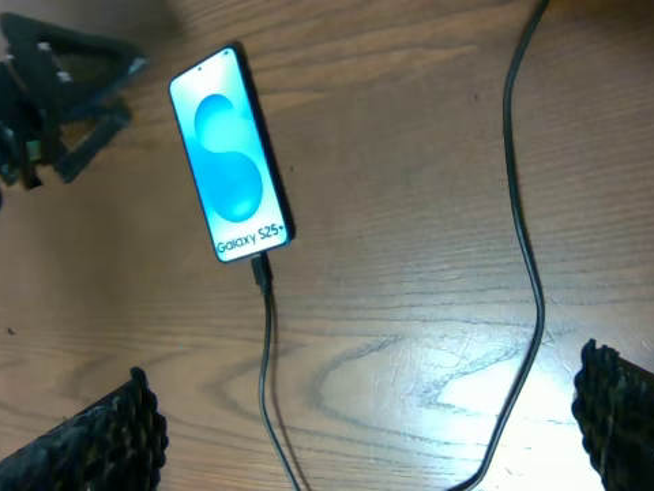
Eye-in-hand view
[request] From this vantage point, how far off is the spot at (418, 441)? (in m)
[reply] Depth: 0.314 m.
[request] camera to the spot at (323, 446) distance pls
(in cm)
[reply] Roughly 35.2 cm.
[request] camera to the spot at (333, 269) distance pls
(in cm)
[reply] Roughly 32.8 cm.
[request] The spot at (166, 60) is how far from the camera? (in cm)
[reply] 37.4 cm from the camera.
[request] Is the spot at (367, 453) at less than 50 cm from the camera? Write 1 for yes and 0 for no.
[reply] 1
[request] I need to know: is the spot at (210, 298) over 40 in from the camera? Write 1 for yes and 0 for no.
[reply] 0
